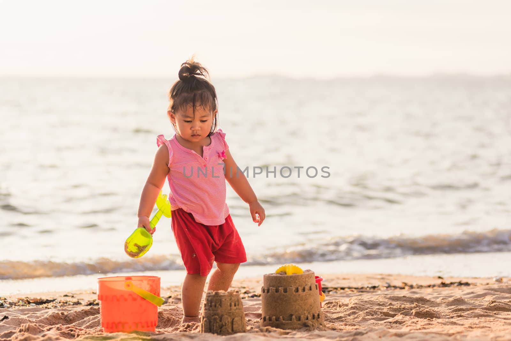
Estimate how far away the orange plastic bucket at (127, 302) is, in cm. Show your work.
Edge pixels: (97, 295), (159, 295)
Real size ≈ 31.7 cm
Apparent size = 159 - 97 = 62 px
Focal length ≈ 1090 px
Depth = focal length * real size / apparent size = 1090 * 31.7 / 62 = 557.3 cm
